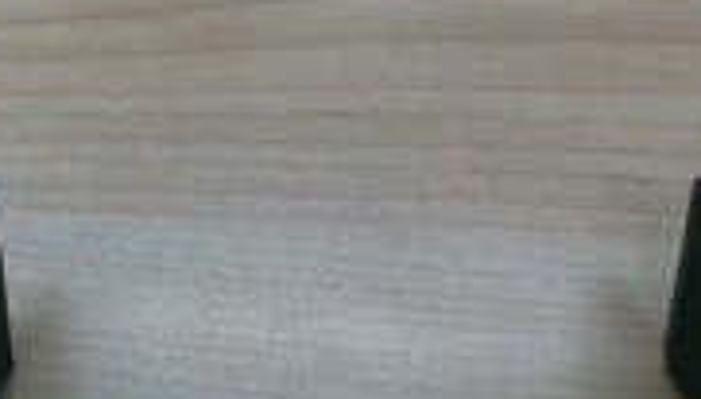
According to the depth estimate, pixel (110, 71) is 11.9 centimeters from the camera.
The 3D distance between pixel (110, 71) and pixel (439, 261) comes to 5.4 centimeters.
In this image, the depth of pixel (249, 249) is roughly 10.9 centimeters.
